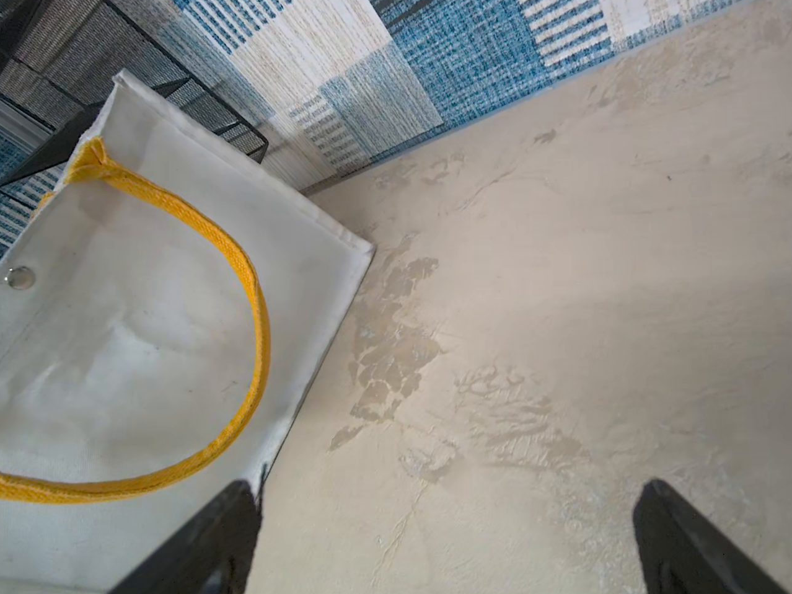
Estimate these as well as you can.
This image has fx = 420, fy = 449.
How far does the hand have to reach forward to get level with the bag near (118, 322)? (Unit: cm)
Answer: 18.6
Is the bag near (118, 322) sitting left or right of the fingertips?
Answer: left
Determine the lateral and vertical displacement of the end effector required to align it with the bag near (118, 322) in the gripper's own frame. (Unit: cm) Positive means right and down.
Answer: [-23.7, 7.5]
